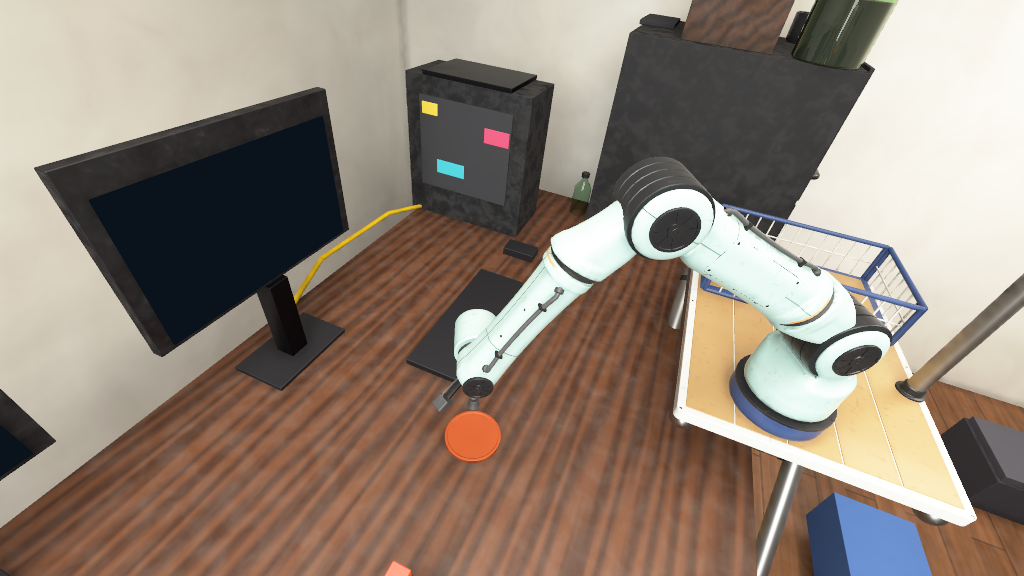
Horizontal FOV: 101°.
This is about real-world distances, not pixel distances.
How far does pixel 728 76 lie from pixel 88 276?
2066 millimetres

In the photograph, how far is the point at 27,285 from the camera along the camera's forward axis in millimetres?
1200

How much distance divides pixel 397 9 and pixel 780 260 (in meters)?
2.415

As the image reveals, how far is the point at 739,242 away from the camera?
52.1 cm

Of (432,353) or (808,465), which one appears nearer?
(808,465)

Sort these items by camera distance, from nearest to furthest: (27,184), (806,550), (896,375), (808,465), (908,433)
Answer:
(808,465) → (908,433) → (896,375) → (27,184) → (806,550)

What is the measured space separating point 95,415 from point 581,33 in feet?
8.168

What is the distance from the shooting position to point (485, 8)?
2106 mm

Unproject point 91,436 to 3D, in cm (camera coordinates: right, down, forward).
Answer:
(-147.9, 52.2, 148.8)

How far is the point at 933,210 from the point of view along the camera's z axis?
187.0 cm

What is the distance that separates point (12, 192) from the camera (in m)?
1.113

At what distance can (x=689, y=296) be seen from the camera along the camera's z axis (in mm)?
1052

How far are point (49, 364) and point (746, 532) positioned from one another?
1.968m

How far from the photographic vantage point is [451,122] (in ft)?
4.661

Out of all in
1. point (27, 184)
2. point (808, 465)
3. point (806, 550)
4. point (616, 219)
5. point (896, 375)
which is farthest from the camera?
point (806, 550)

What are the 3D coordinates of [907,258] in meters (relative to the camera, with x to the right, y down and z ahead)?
(1.881, -0.140, 2.012)

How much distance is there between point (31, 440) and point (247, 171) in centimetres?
50.4

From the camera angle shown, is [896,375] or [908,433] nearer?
[908,433]

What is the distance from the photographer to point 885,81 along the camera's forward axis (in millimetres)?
1694

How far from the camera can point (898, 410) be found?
0.822 meters

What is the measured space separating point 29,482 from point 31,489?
31 millimetres

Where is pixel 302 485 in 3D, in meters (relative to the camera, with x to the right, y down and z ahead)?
(-0.410, 0.386, 0.828)
